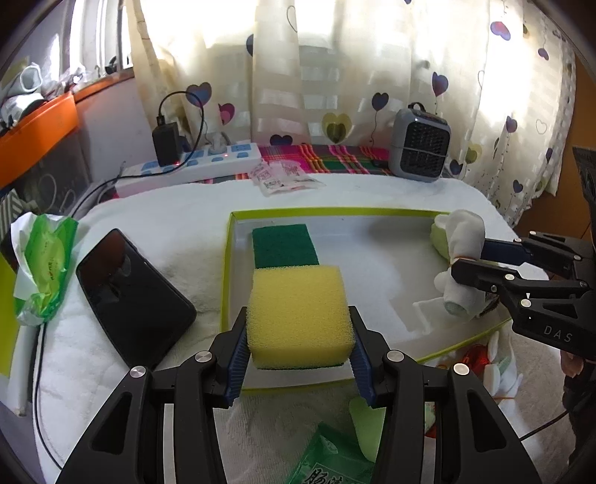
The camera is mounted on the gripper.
When pixel [411, 306] and pixel [405, 230] are compared by distance to the camera, the closer is pixel [411, 306].
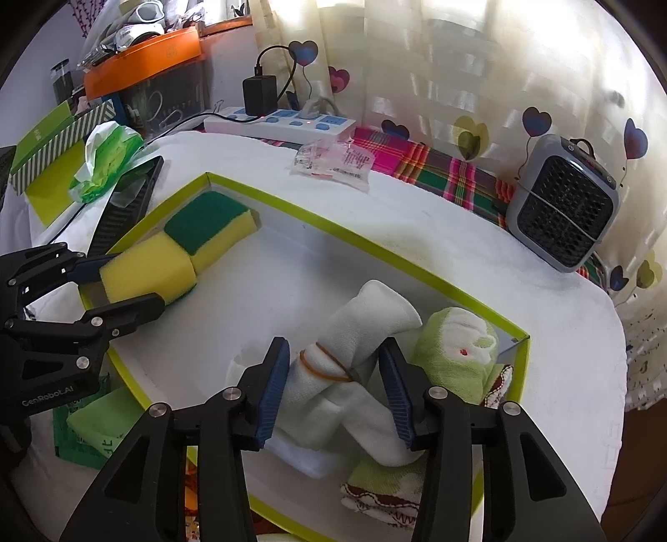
When pixel [382, 263] and pixel [294, 257] are compared by distance to the camera, the closer is pixel [382, 263].
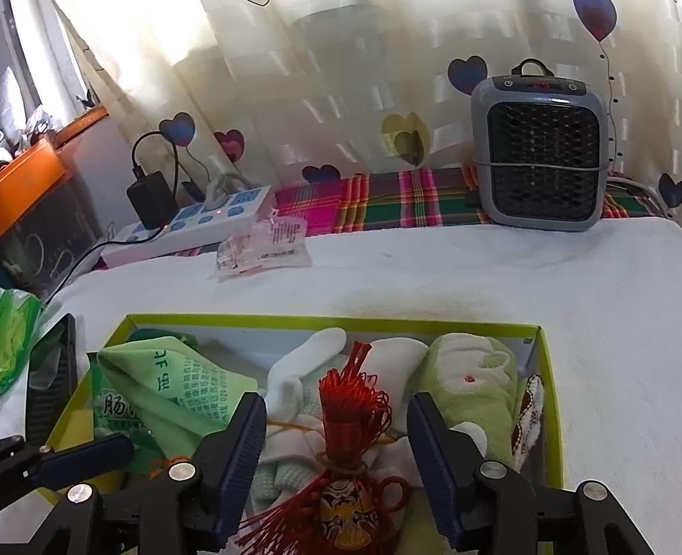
When pixel [288, 294] and pixel [88, 60] are compared by distance to the camera, the closer is pixel [288, 294].
